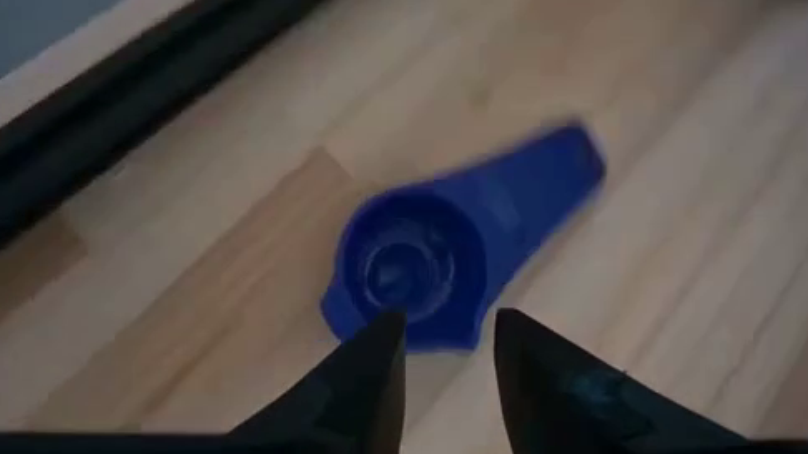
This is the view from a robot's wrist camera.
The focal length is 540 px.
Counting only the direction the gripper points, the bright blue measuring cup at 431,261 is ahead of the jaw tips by 76 mm.
